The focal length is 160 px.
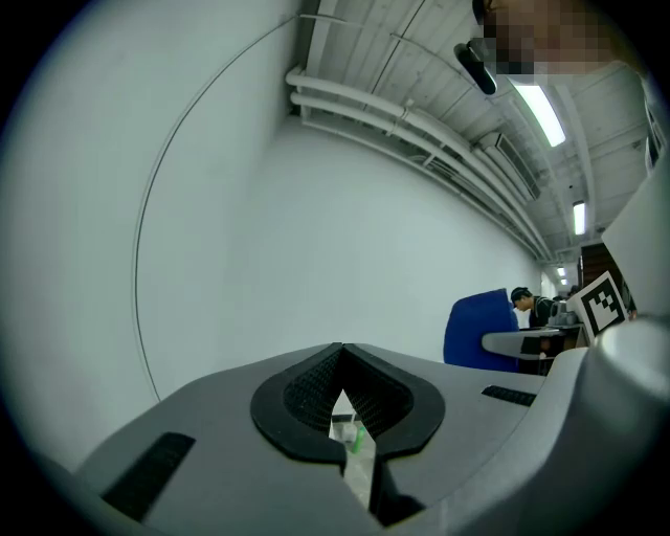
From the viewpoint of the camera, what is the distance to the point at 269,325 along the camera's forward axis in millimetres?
1024

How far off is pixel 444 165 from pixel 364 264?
1539 millimetres

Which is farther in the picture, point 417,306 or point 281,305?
point 417,306

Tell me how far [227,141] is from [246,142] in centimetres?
23.8

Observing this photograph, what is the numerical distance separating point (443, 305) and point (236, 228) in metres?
1.992

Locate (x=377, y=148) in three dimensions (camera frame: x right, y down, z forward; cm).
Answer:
(40.0, -123.1, 137.9)

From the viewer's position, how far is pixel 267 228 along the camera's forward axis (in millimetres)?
1094

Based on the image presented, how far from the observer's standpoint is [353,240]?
4.129 feet

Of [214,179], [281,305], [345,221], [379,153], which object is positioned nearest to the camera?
[214,179]

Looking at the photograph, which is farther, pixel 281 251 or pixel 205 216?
pixel 281 251

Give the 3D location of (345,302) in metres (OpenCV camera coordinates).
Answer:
(0.057, 0.264, 1.185)

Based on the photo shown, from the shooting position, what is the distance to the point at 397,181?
4.786 feet

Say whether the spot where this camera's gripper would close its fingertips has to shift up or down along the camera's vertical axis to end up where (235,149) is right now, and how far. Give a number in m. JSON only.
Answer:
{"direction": "up", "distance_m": 0.732}

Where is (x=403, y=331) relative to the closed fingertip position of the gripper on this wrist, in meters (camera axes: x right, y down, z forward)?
(0.567, 0.512, 1.175)

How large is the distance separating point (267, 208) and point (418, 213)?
141.4 centimetres

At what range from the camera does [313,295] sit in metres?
1.129

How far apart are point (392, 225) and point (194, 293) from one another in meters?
1.523

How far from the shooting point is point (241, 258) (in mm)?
1023

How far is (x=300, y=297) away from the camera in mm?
1103

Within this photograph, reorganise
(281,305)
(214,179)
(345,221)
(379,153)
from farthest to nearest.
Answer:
(379,153) > (345,221) > (281,305) > (214,179)

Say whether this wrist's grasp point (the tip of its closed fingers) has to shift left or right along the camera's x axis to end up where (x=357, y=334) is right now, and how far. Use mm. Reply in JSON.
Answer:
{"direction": "right", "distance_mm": 141}

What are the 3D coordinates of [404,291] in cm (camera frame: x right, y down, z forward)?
(58.4, 21.3, 132.8)

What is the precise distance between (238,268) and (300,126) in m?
1.500

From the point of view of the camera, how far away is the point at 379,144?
4.842 feet

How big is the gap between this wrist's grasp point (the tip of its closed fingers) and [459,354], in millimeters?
185

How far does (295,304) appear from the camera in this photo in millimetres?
1089

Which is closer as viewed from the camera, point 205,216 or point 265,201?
point 205,216
